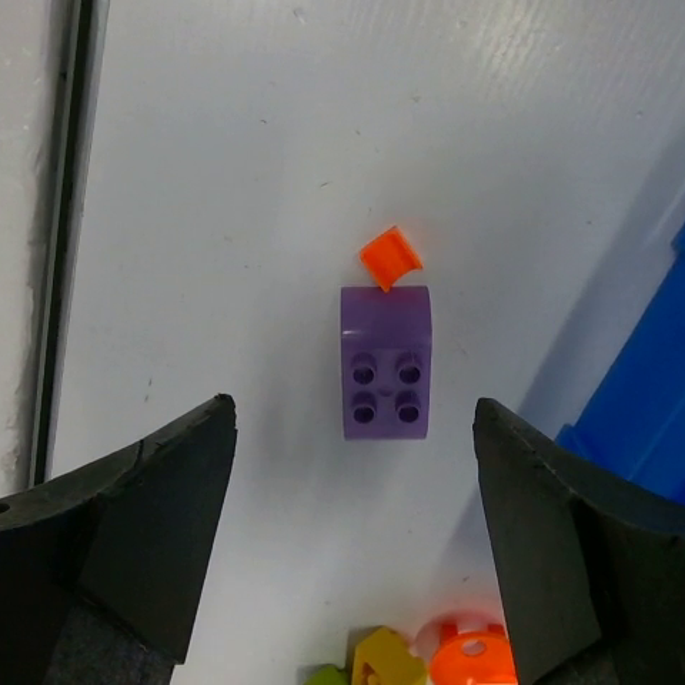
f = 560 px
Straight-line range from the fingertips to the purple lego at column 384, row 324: 5.5 centimeters.
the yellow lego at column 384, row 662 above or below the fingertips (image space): Below.
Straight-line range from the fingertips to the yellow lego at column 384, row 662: 18.0 centimeters.
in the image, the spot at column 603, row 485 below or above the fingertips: Below.
